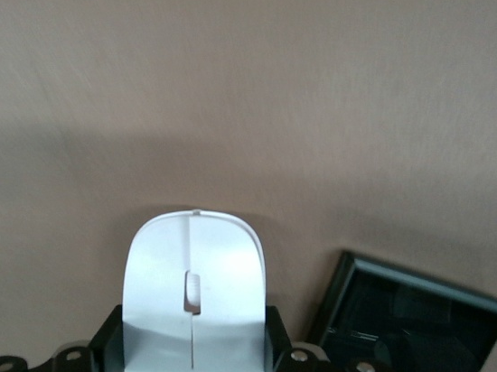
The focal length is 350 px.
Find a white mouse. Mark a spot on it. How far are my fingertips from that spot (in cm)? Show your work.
Where the fingertips would meet: at (195, 335), depth ≈ 16.4 cm
White mouse: at (193, 290), depth ≈ 13.1 cm
Ahead = object depth - fingertip depth = 13.1 - 16.4 = -3.3 cm
Right of the fingertips ≈ 0.1 cm
Down from the fingertips ≈ -3.0 cm
Distance = √(ahead² + right² + down²) = √((-3.3)² + 0.1² + (-3.0)²) = 4.5 cm
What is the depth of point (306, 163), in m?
0.152
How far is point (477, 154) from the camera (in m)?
0.150
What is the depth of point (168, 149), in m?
0.153
